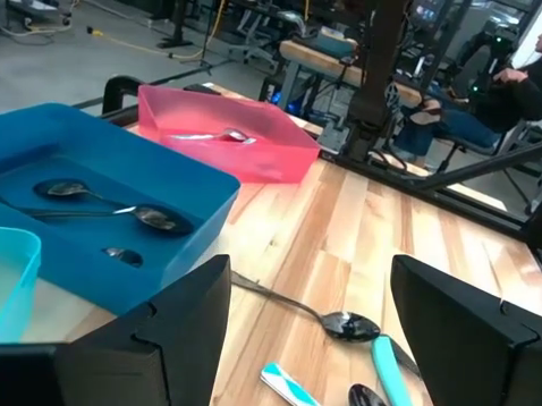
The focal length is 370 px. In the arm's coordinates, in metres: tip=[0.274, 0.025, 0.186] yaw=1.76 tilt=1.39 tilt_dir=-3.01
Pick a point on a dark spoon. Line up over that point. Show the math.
Dark spoon: at (361, 391)
Spot straight below the gripper: below the picture
Error right in the picture ≈ 0.115 m
Error up in the picture ≈ 0.090 m
Picture right, in the arm's axes = (cos(yaw), sin(yaw)) = (cos(1.76), sin(1.76)) = (-0.188, 0.982)
Picture up, in the arm's axes = (-sin(yaw), cos(yaw)) = (-0.982, -0.188)
Move = error right × picture right + error up × picture up = 0.115 × (-0.188, 0.982) + 0.090 × (-0.982, -0.188) = (-0.110, 0.096) m
New position = tip + move = (0.274, 0.025) + (-0.110, 0.096) = (0.164, 0.121) m
Distance to move = √((-0.110)² + 0.096²) = 0.146 m
Already lined up (within 0.02 m)? 0.146 ≥ 0.02, so no
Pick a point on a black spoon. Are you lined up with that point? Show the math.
Black spoon: at (348, 327)
Spot straight below the gripper: below the picture
Error right in the picture ≈ 0.119 m
Error up in the picture ≈ 0.163 m
Picture right, in the arm's axes = (cos(yaw), sin(yaw)) = (cos(1.76), sin(1.76)) = (-0.188, 0.982)
Picture up, in the arm's axes = (-sin(yaw), cos(yaw)) = (-0.982, -0.188)
Move = error right × picture right + error up × picture up = 0.119 × (-0.188, 0.982) + 0.163 × (-0.982, -0.188) = (-0.182, 0.086) m
New position = tip + move = (0.274, 0.025) + (-0.182, 0.086) = (0.092, 0.111) m
Distance to move = √((-0.182)² + 0.086²) = 0.201 m
Lined up (within 0.02 m)? 0.201 ≥ 0.02, so no
